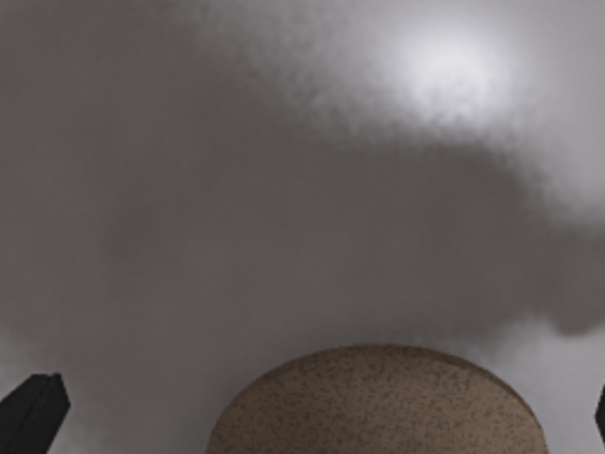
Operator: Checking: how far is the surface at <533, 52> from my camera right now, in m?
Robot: 0.108 metres
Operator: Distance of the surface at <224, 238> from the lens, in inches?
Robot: 5.0 inches
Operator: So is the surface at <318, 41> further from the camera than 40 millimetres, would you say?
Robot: Yes
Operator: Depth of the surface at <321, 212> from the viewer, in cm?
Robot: 12.4 centimetres
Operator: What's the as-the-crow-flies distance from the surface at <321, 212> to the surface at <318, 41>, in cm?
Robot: 3.3 centimetres
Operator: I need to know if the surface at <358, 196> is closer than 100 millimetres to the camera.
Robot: No
